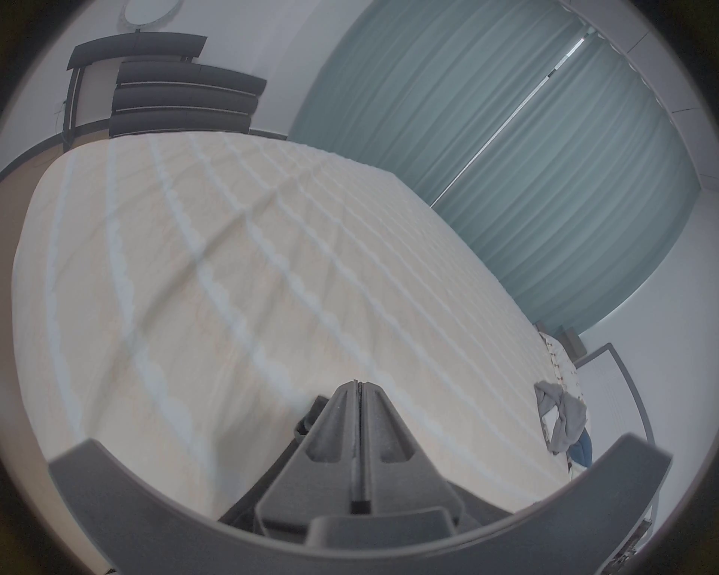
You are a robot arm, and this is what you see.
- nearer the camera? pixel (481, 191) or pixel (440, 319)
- Between pixel (440, 319) and pixel (481, 191), the nearer to the camera turns out to be pixel (440, 319).
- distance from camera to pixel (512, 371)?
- In this image, the depth of pixel (512, 371) is roughly 392 mm.
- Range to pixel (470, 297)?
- From where the picture was taken, pixel (470, 297) is about 499 mm away.
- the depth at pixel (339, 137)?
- Pixel (339, 137) has a depth from the camera of 1471 mm.
